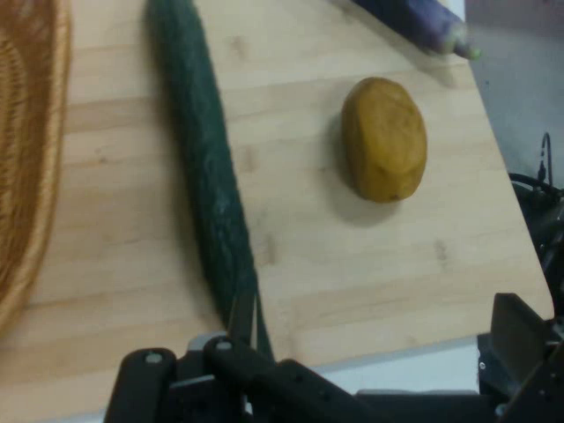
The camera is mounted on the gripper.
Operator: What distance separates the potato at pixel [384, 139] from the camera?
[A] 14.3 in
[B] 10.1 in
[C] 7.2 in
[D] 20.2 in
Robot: [A]
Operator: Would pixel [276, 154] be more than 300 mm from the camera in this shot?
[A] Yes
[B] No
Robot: [A]
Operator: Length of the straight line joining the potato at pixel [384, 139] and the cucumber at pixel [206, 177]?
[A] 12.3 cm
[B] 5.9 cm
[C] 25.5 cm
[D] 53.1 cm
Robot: [A]
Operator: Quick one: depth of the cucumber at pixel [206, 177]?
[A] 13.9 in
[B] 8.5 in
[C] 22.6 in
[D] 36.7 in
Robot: [A]
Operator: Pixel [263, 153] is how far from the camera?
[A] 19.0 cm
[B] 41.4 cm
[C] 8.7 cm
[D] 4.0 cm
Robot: [B]
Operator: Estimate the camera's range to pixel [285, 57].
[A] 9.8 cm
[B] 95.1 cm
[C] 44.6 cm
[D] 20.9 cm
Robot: [C]
